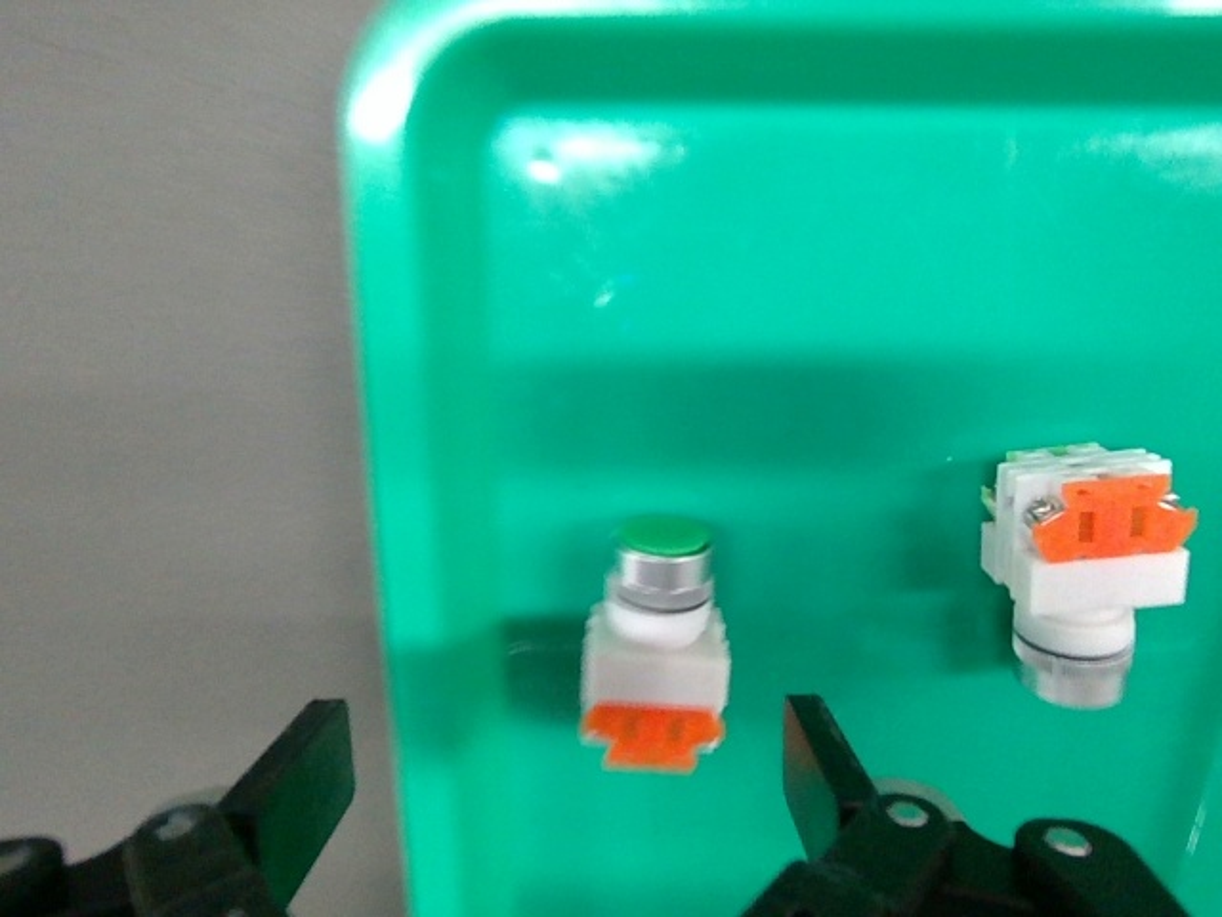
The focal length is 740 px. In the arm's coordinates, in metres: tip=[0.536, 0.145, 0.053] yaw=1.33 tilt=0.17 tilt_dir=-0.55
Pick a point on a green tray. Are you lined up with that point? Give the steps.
Green tray: pixel (757, 268)
Going straight down, the gripper lands at: (582, 679)
Gap right in the picture ≈ 0.045 m
Gap up in the picture ≈ 0.102 m
Picture right, in the arm's axes = (cos(yaw), sin(yaw)) = (cos(1.33), sin(1.33)) = (0.238, 0.971)
Picture up, in the arm's axes = (-sin(yaw), cos(yaw)) = (-0.971, 0.238)
Move = gap right * picture right + gap up * picture up = 0.045 * (0.238, 0.971) + 0.102 * (-0.971, 0.238) = (-0.088, 0.068) m
Target = tip + move = (0.536, 0.145) + (-0.088, 0.068) = (0.448, 0.213) m
Length of the move = sqrt((-0.088)^2 + 0.068^2) = 0.111 m
Lined up (within 0.02 m)? 0.111 >= 0.02, so no
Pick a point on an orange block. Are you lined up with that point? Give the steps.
Orange block: pixel (1117, 516)
Going straight down, the gripper lands at: (582, 679)
Gap right in the picture ≈ 0.127 m
Gap up in the picture ≈ 0.045 m
Picture right, in the arm's axes = (cos(yaw), sin(yaw)) = (cos(1.33), sin(1.33)) = (0.238, 0.971)
Picture up, in the arm's axes = (-sin(yaw), cos(yaw)) = (-0.971, 0.238)
Move = gap right * picture right + gap up * picture up = 0.127 * (0.238, 0.971) + 0.045 * (-0.971, 0.238) = (-0.013, 0.134) m
Target = tip + move = (0.536, 0.145) + (-0.013, 0.134) = (0.523, 0.279) m
Length of the move = sqrt((-0.013)^2 + 0.134^2) = 0.135 m
Lined up (within 0.02 m)? 0.135 >= 0.02, so no
